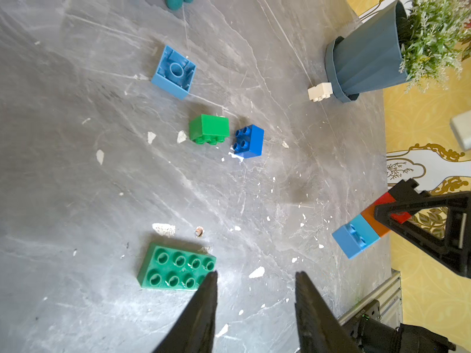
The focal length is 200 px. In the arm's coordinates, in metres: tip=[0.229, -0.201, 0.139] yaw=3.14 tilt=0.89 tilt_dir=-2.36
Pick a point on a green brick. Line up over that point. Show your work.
Green brick: pixel (172, 269)
Where the gripper would land: (165, 239)
Offset right in the image ~ 0.001 m
Offset up in the image ~ -0.022 m
Image right, in the arm's axes = (cos(yaw), sin(yaw)) = (cos(3.14), sin(3.14)) = (-1.000, 0.002)
Image up, in the arm's axes = (-sin(yaw), cos(yaw)) = (-0.002, -1.000)
Move = offset right * image right + offset up * image up = 0.001 * (-1.000, 0.002) + (-0.022) * (-0.002, -1.000) = (-0.001, 0.022) m
Goal = tip + move = (0.229, -0.201) + (-0.001, 0.022) = (0.228, -0.179) m
Distance to move = sqrt((-0.001)**2 + 0.022**2) = 0.022 m
Lined up before the move (within 0.02 m)? 0.022 >= 0.02, so no
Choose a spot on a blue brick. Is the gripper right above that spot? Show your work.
Blue brick: pixel (174, 74)
Where the gripper would land: (165, 239)
Offset right in the image ~ -0.003 m
Offset up in the image ~ 0.152 m
Image right, in the arm's axes = (cos(yaw), sin(yaw)) = (cos(3.14), sin(3.14)) = (-1.000, 0.002)
Image up, in the arm's axes = (-sin(yaw), cos(yaw)) = (-0.002, -1.000)
Move = offset right * image right + offset up * image up = -0.003 * (-1.000, 0.002) + 0.152 * (-0.002, -1.000) = (0.003, -0.152) m
Goal = tip + move = (0.229, -0.201) + (0.003, -0.152) = (0.232, -0.353) m
Distance to move = sqrt(0.003**2 + (-0.152)**2) = 0.152 m
Lined up (within 0.02 m)? 0.152 >= 0.02, so no
